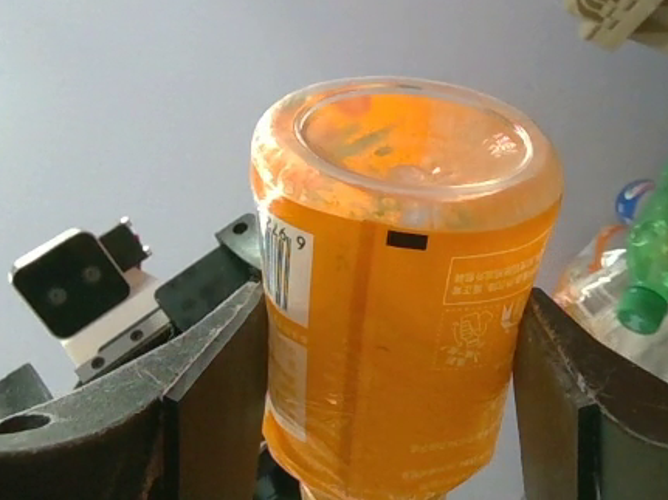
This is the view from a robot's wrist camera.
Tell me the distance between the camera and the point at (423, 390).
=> 12.2 centimeters
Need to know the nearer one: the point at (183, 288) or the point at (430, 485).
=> The point at (430, 485)
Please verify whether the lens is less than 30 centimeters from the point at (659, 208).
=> No
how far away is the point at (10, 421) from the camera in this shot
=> 8.1 centimeters
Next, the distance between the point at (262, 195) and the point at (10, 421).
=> 5.4 centimeters
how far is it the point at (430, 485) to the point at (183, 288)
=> 21.9 centimeters
